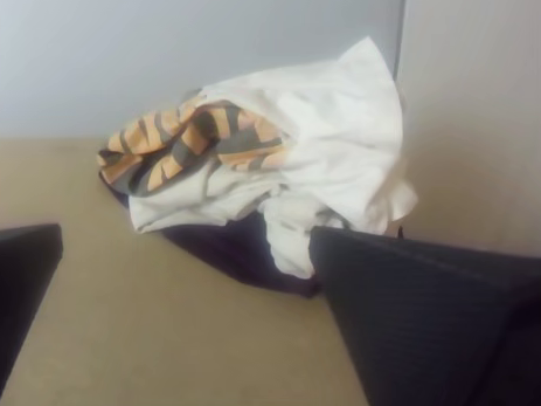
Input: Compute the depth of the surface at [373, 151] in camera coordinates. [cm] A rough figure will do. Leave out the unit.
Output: 27
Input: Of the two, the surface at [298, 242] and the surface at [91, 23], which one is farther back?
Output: surface at [91, 23]
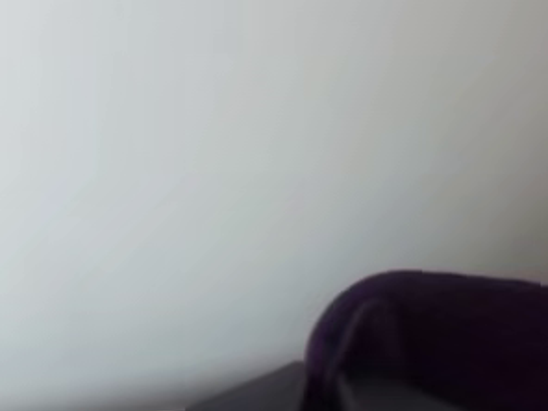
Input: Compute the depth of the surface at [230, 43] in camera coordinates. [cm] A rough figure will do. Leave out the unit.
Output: 66
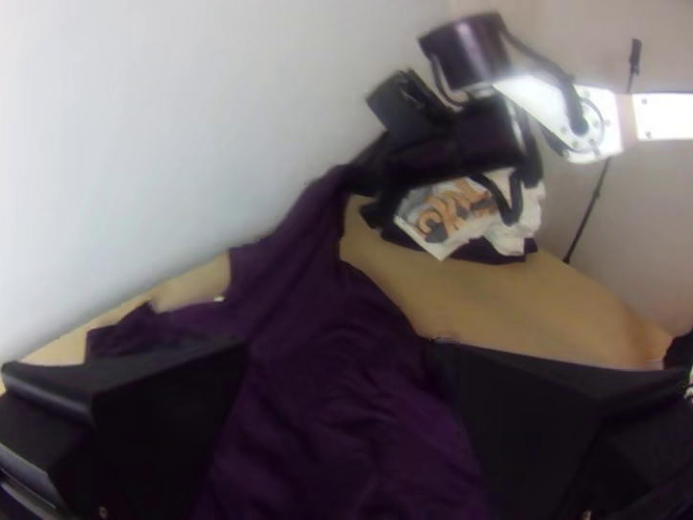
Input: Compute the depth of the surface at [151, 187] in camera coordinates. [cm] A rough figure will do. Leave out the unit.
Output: 47
